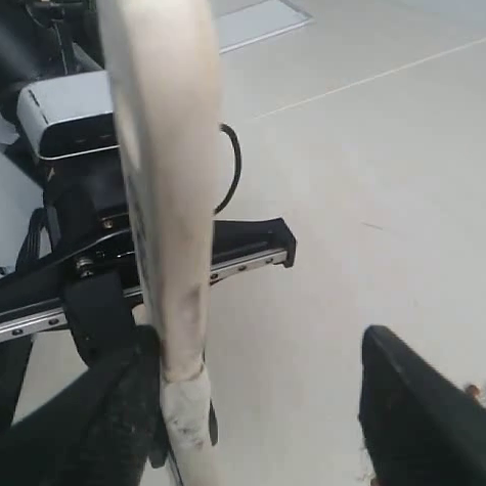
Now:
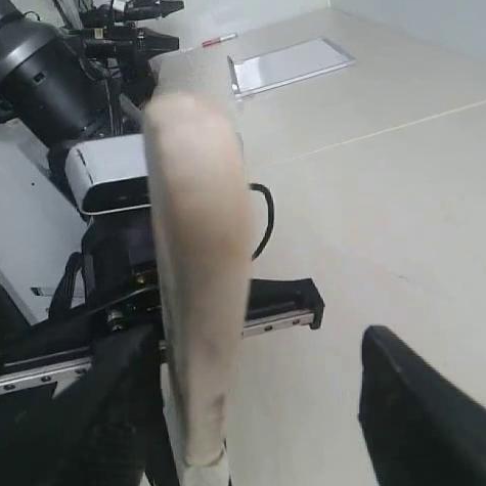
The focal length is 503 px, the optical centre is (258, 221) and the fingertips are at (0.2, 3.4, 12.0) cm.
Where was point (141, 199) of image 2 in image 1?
[101, 141]
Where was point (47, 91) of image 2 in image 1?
out of view
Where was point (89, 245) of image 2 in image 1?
[51, 196]
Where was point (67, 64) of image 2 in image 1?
[13, 10]
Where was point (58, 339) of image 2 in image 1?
[27, 291]
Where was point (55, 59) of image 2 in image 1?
[0, 4]
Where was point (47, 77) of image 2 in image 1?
out of view
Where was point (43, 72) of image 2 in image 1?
out of view
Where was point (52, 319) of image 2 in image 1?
[19, 271]
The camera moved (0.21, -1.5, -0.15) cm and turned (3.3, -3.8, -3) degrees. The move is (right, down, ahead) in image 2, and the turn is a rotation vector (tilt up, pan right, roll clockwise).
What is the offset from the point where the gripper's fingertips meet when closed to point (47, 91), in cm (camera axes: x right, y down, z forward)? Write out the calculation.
In image 1: out of view, so can't triangulate
Depth by eye ≈ 29.5 cm
Right of the camera ≈ -12.2 cm
Down from the camera ≈ -7.5 cm
Offset = (right, down, depth) − fingertips = (-12.2, -7.5, 29.5) − (0.2, 3.4, 12.0) = (-12.4, -10.9, 17.5) cm
Would the fingertips close on that exact spot? no
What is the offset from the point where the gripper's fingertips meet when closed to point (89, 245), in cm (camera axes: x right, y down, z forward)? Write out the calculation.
In image 1: (51, 196)
Lens distortion: small
Corrected for the turn = (51, 196) rotated by (-3.3, 3.8, 3) degrees = (90, 216)
Disparity in y = 216 − 245 = -29 px
Pixels from centre = 216 − 221 = -5 px
Depth = (focal length × move down − pixels from centre × move ahead) ÷ disparity = (503 × (-1.5) − (-5) × (-0.15)) ÷ (-29) = (-754.5 − 0.75) ÷ (-29) = -755.25 ÷ (-29) = 26.0 cm
Right of the camera = (x − centre x) × depth ÷ focal length = (89 − 258) × 26.0 ÷ 503 = -8.7 cm
Down from the camera = (y − centre y) × depth ÷ focal length = (245 − 221) × 26.0 ÷ 503 = 1.2 cm
Offset = (right, down, depth) − fingertips = (-8.7, 1.2, 26.0) − (0.2, 3.4, 12.0) = (-8.9, -2.2, 14.0) cm
Would the fingertips close on that exact spot? no
